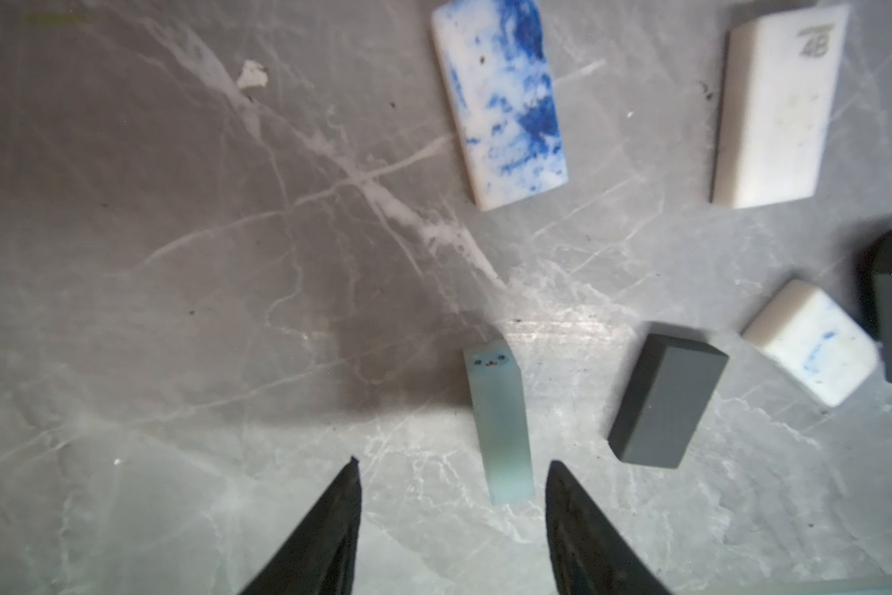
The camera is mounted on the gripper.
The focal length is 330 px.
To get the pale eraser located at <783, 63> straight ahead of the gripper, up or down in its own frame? Up
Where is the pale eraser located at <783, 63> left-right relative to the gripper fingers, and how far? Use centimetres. Right 8.2 centimetres
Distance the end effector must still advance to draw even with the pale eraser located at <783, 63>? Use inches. Approx. 1.4 inches
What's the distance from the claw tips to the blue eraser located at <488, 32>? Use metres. Approx. 0.108 metres
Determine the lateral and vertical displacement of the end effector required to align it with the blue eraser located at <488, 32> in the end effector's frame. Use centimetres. Right 0.7 centimetres, up 10.3 centimetres
